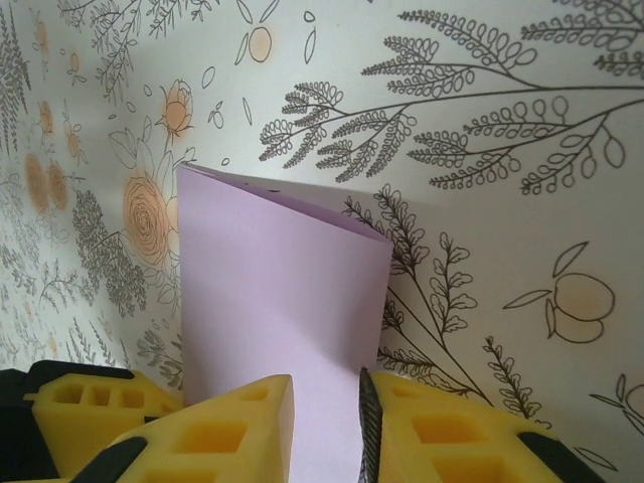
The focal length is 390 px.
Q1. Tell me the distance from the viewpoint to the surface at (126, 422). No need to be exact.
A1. That's 16 centimetres.

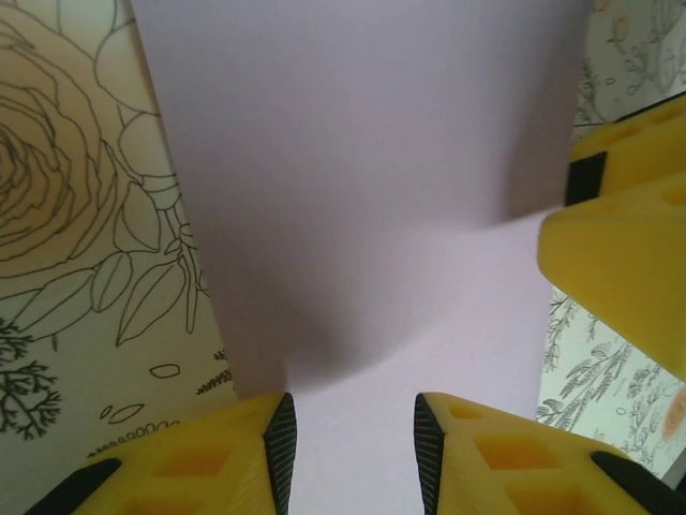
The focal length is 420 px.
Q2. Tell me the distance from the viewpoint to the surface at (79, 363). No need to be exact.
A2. That's 7 centimetres.

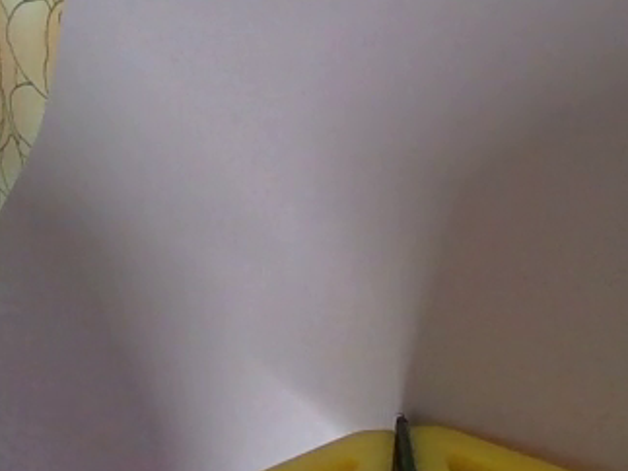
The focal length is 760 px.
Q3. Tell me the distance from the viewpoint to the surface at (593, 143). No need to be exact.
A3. That's 7 centimetres.

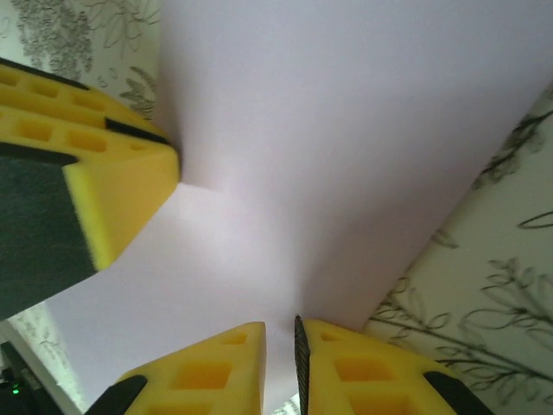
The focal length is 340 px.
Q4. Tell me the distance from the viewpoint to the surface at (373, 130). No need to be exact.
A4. That's 7 centimetres.

